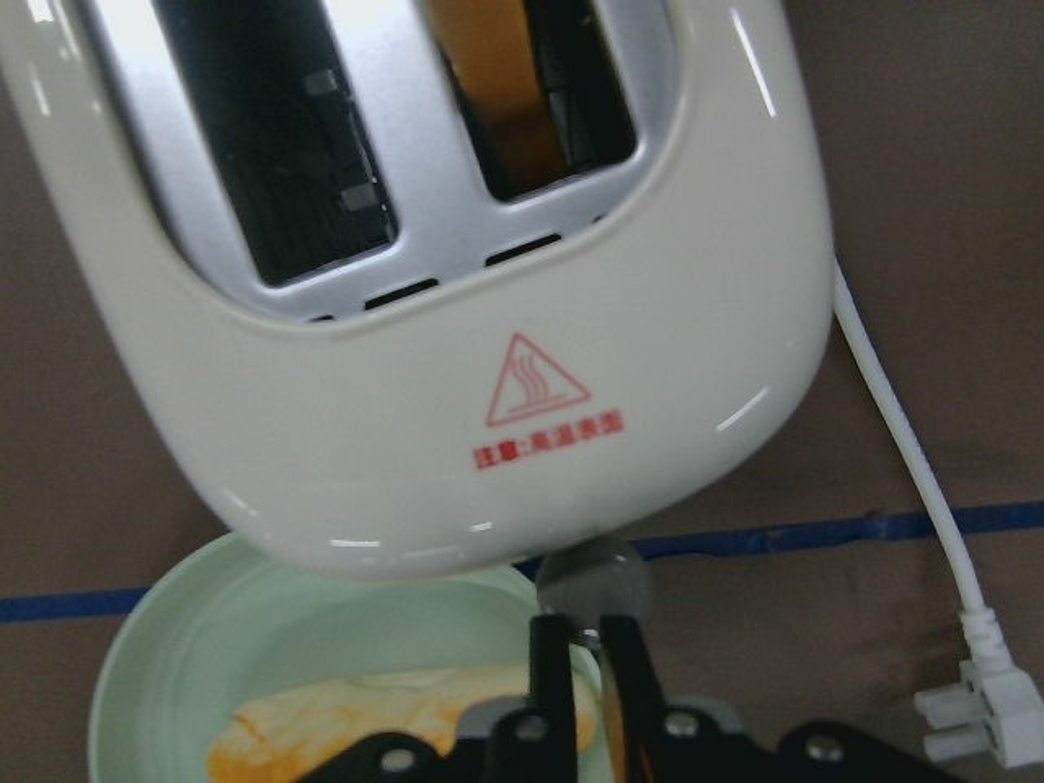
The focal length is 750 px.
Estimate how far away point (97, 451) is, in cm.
29.2
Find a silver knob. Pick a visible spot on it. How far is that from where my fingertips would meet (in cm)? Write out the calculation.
Where the fingertips would meet: pixel (582, 669), depth ≈ 16.0 cm
Silver knob: pixel (586, 575), depth ≈ 15.3 cm
Ahead = object depth - fingertip depth = 15.3 - 16.0 = -0.7 cm
Right of the fingertips ≈ 0.0 cm
Down from the fingertips ≈ -2.2 cm
Distance = √(ahead² + right² + down²) = √((-0.7)² + 0.0² + (-2.2)²) = 2.3 cm
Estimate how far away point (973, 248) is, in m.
0.27
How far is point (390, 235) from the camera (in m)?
0.13
